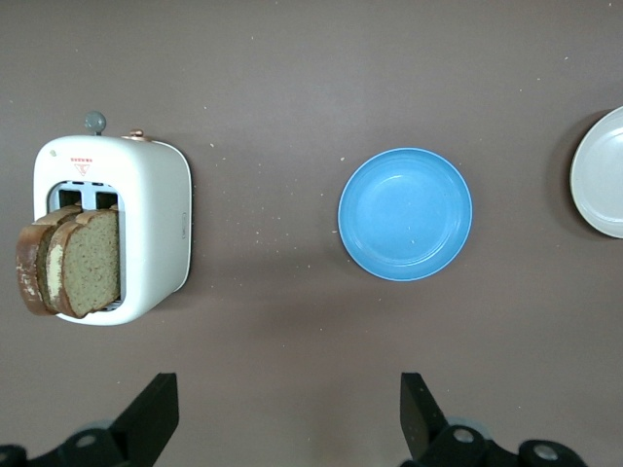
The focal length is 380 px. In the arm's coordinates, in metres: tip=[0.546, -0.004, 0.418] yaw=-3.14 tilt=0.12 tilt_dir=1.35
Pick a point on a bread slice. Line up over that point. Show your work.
Bread slice: pixel (35, 235)
Spot straight below the gripper: (315, 221)
Gap right in the picture ≈ -0.268 m
Gap up in the picture ≈ 0.026 m (measured parallel to the ground, though from here the point appears below the landing spot)
Picture right, in the arm's axes = (cos(yaw), sin(yaw)) = (cos(-3.14), sin(-3.14)) = (-1.000, -0.002)
Picture up, in the arm's axes = (-sin(yaw), cos(yaw)) = (0.002, -1.000)
Move = gap right × picture right + gap up × picture up = -0.268 × (-1.000, -0.002) + 0.026 × (0.002, -1.000) = (0.268, -0.025) m
Goal = tip + move = (0.546, -0.004) + (0.268, -0.025) = (0.814, -0.029) m
Distance to move = √(0.268² + (-0.025)²) = 0.269 m
Lined up already (within 0.02 m)? 0.269 ≥ 0.02, so no
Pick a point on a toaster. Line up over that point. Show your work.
Toaster: pixel (134, 172)
Spot straight below the gripper: (315, 221)
Gap right in the picture ≈ -0.198 m
Gap up in the picture ≈ 0.083 m
Picture right, in the arm's axes = (cos(yaw), sin(yaw)) = (cos(-3.14), sin(-3.14)) = (-1.000, -0.002)
Picture up, in the arm's axes = (-sin(yaw), cos(yaw)) = (0.002, -1.000)
Move = gap right × picture right + gap up × picture up = -0.198 × (-1.000, -0.002) + 0.083 × (0.002, -1.000) = (0.198, -0.083) m
Goal = tip + move = (0.546, -0.004) + (0.198, -0.083) = (0.744, -0.087) m
Distance to move = √(0.198² + (-0.083)²) = 0.215 m
Lined up already (within 0.02 m)? 0.215 ≥ 0.02, so no
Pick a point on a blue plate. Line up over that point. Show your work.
Blue plate: pixel (405, 203)
Spot straight below the gripper: (315, 221)
Gap right in the picture ≈ 0.137 m
Gap up in the picture ≈ 0.027 m
Picture right, in the arm's axes = (cos(yaw), sin(yaw)) = (cos(-3.14), sin(-3.14)) = (-1.000, -0.002)
Picture up, in the arm's axes = (-sin(yaw), cos(yaw)) = (0.002, -1.000)
Move = gap right × picture right + gap up × picture up = 0.137 × (-1.000, -0.002) + 0.027 × (0.002, -1.000) = (-0.137, -0.027) m
Goal = tip + move = (0.546, -0.004) + (-0.137, -0.027) = (0.409, -0.031) m
Distance to move = √((-0.137)² + (-0.027)²) = 0.140 m
Lined up already (within 0.02 m)? 0.140 ≥ 0.02, so no
